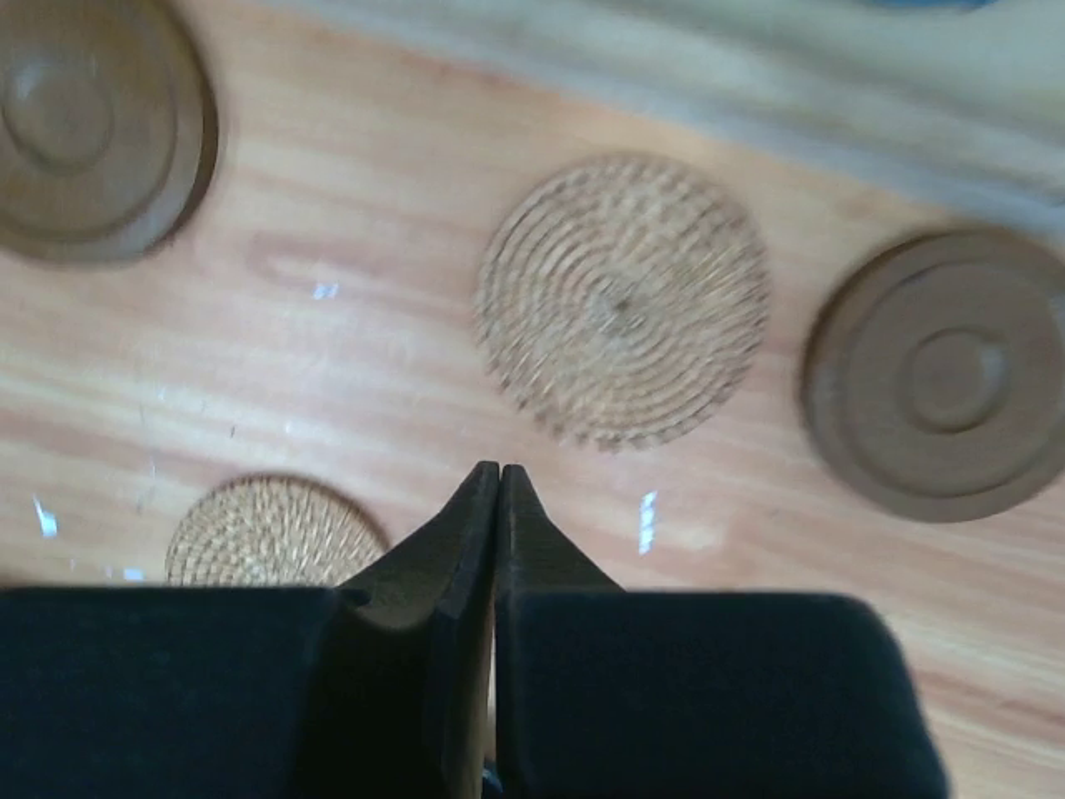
the tan woven coaster at pixel (x=623, y=292) est. width (centimetres) = 10.6
the dark brown coaster at pixel (x=934, y=382) ↔ the tan woven coaster at pixel (x=623, y=292) distance (centimetres) = 12.1
